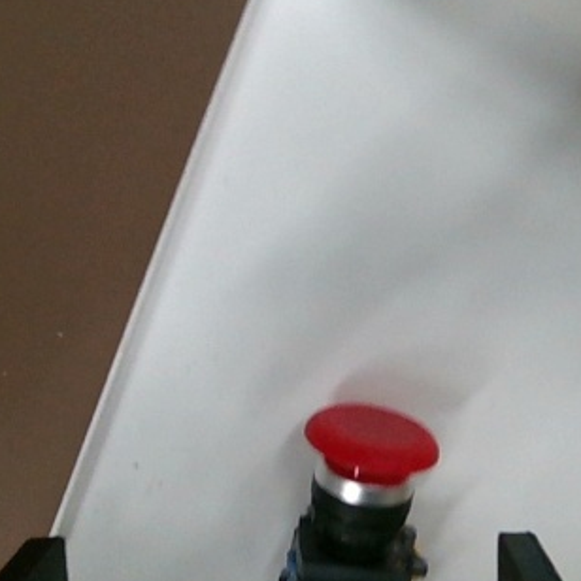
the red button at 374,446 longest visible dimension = 1.7 in
